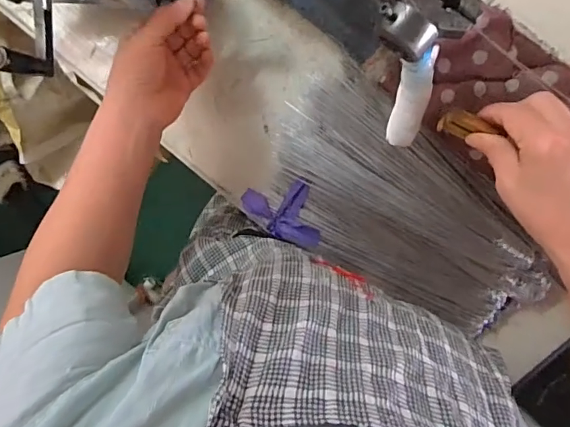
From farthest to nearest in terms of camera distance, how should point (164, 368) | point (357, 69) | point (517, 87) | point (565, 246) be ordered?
point (357, 69), point (517, 87), point (565, 246), point (164, 368)

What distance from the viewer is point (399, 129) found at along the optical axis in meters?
0.40

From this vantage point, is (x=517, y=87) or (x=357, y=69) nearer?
(x=517, y=87)

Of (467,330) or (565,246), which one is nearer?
(565,246)

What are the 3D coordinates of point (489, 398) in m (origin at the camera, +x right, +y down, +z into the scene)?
(0.134, 0.122, 0.306)

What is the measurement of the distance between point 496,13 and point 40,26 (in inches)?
15.95

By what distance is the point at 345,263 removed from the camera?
49.7 centimetres

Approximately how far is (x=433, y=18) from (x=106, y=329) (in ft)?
0.95

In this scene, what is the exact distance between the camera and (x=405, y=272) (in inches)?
18.85

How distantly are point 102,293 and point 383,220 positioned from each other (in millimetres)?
278

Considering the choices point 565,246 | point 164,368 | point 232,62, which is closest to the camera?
point 164,368

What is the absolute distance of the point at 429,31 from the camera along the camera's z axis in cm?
31.2

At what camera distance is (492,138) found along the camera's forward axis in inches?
14.32

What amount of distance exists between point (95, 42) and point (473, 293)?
48.3 cm

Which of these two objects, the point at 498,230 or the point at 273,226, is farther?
the point at 273,226

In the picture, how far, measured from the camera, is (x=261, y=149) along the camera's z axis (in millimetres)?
504

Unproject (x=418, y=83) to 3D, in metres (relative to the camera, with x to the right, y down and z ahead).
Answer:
(0.104, -0.101, 0.361)

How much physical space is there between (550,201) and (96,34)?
0.48 meters

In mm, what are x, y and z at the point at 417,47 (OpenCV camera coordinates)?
(90, -112, 316)

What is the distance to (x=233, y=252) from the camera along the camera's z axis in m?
0.47

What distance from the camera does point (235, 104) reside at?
1.663 ft

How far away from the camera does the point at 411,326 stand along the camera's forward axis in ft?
1.08

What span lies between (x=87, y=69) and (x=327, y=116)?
28.8 centimetres
